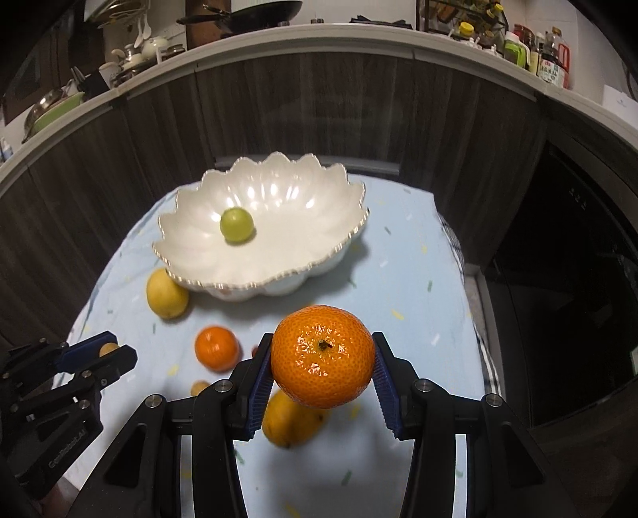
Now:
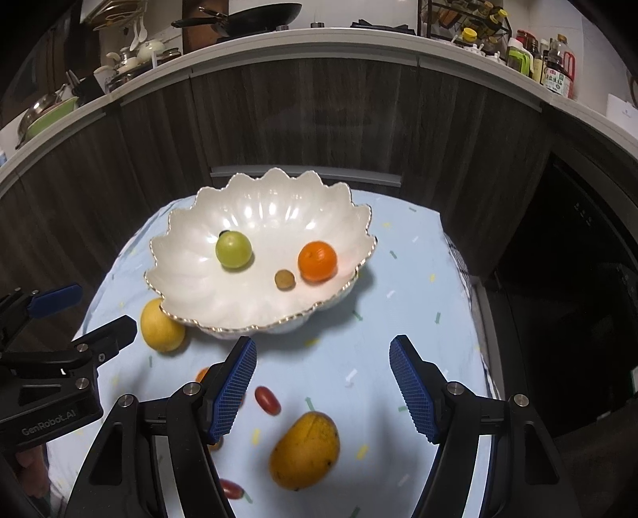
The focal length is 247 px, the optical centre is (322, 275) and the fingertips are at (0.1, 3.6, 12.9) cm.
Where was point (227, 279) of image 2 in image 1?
[230, 251]
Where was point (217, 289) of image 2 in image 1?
[220, 260]
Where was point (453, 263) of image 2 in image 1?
[446, 239]
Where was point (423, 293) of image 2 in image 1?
[415, 263]
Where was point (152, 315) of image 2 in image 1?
[158, 280]
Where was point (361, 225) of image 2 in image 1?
[355, 200]
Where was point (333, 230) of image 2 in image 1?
[330, 207]
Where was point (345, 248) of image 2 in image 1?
[341, 220]
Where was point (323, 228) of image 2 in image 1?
[321, 206]
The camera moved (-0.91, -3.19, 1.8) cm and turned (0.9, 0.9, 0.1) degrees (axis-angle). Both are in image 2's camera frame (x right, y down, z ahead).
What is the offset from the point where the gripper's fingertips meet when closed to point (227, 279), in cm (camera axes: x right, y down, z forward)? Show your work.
Same point in image 1: (230, 251)
Lens distortion: too large to triangulate
Depth ~ 30.2 cm
Right of the camera ~ -12.4 cm
Down from the camera ~ 0.6 cm
Offset = (right, down, depth) - fingertips = (-12.4, 0.6, 30.2) - (0.1, 3.6, 12.9) = (-12.5, -3.0, 17.3) cm
Between the fingers? no
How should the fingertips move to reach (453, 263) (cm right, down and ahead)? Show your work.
Same point in image 1: (446, 239)
Lens distortion: too large to triangulate
Depth ~ 31.0 cm
Right of the camera ~ 18.2 cm
Down from the camera ~ -1.6 cm
Offset = (right, down, depth) - fingertips = (18.2, -1.6, 31.0) - (0.1, 3.6, 12.9) = (18.1, -5.2, 18.1) cm
Between the fingers? no
